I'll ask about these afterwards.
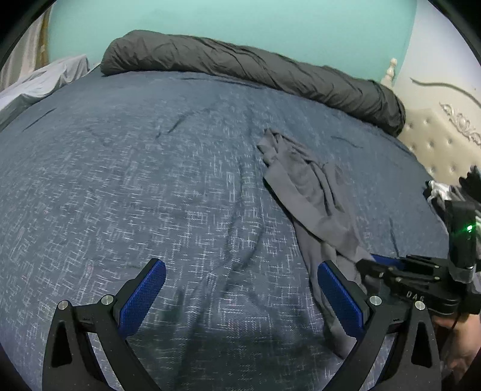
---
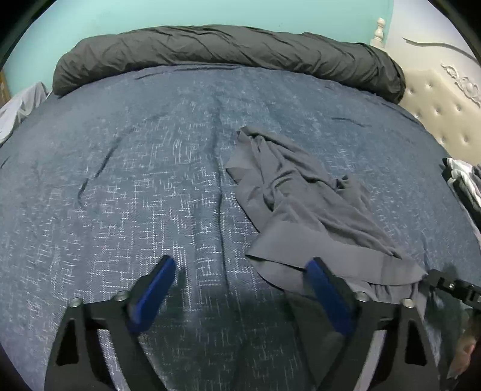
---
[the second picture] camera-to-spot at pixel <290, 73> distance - 555 millimetres
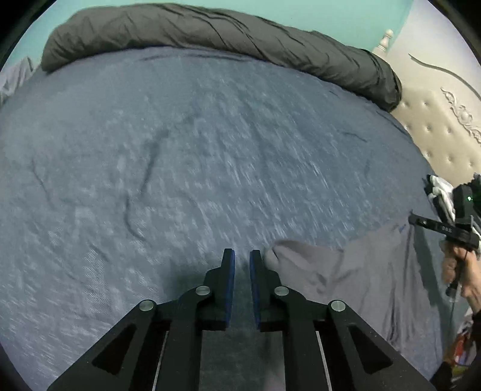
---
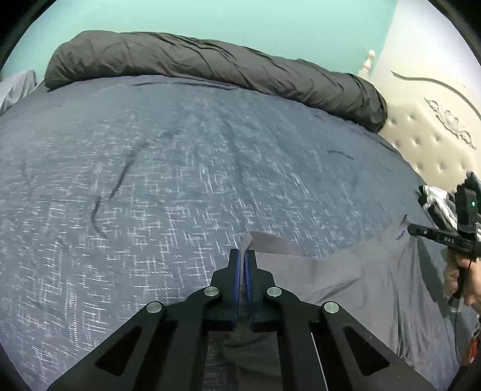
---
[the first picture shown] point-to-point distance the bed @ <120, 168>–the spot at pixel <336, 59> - 1287 millimetres
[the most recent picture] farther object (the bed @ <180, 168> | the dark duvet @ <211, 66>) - the dark duvet
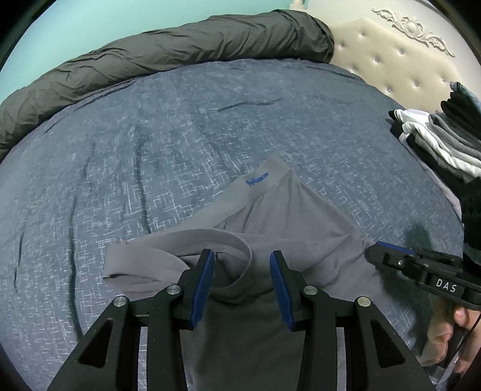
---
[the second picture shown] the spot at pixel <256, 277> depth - 129 millimetres
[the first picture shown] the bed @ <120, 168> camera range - 204 millimetres
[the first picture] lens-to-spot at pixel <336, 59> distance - 769 millimetres
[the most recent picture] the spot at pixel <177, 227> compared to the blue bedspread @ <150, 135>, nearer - the spot at pixel <177, 227>
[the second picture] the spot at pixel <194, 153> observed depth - 204 millimetres
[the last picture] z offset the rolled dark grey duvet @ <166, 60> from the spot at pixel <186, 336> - 337 millimetres
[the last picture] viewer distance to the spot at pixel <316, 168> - 229 millimetres
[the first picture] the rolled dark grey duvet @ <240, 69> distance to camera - 653 millimetres
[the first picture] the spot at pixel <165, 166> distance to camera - 225 millimetres
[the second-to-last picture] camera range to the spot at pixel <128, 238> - 129 millimetres
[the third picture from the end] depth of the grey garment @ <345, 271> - 187 millimetres
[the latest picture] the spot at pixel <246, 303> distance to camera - 130 millimetres
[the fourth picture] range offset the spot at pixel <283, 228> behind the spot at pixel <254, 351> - 90 millimetres
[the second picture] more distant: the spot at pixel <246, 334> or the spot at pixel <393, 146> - the spot at pixel <393, 146>
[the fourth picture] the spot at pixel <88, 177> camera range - 153 millimetres
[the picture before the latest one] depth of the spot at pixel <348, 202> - 271 millimetres
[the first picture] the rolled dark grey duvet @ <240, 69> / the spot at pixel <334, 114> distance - 466 millimetres
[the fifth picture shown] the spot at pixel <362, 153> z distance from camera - 260 millimetres
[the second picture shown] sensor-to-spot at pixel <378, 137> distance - 334 millimetres
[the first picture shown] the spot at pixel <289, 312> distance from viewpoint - 142 millimetres
